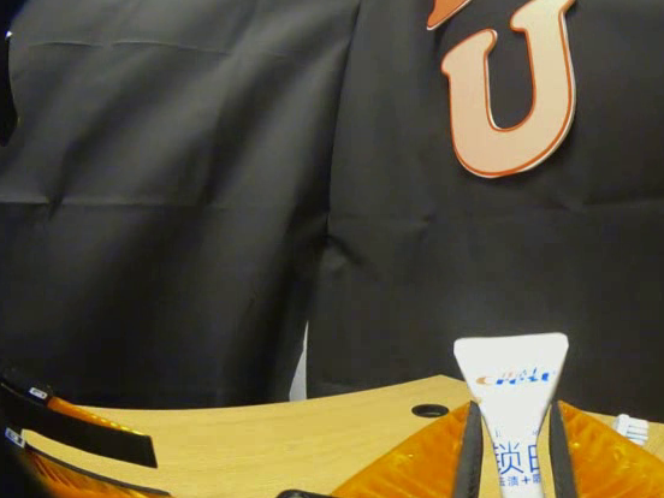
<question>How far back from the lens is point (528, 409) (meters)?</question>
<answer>Point (528, 409) sits about 0.118 meters away.</answer>
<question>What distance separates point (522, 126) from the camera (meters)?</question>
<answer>0.465 meters.</answer>
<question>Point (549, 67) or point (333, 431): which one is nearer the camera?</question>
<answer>Point (549, 67) is the nearer one.</answer>
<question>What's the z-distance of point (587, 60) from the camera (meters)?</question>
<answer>Around 0.352 meters.</answer>
